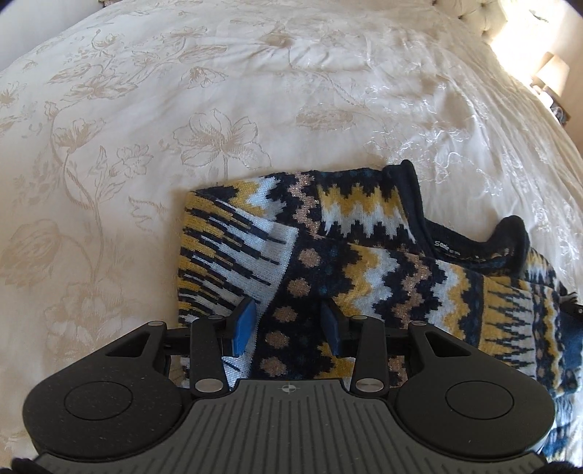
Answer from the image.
Prompt: Along the viewing direction, how far away is the surface at x=242, y=398? Tell me briefly.
Response: 5.6 centimeters from the camera.

Prompt: Along the viewing direction, how far away is the surface at x=456, y=99? Tell me briefly.
Response: 33.0 centimeters from the camera.

Prompt: Along the viewing direction, how far away is the surface at x=372, y=337? Tell me briefly.
Response: 8.5 centimeters from the camera.

Prompt: Along the viewing direction, how far away is the surface at x=260, y=41? Tell me briefly.
Response: 28.4 centimeters from the camera.

Prompt: Along the viewing direction, how far away is the surface at x=298, y=252? Tell me briefly.
Response: 15.1 centimeters from the camera.

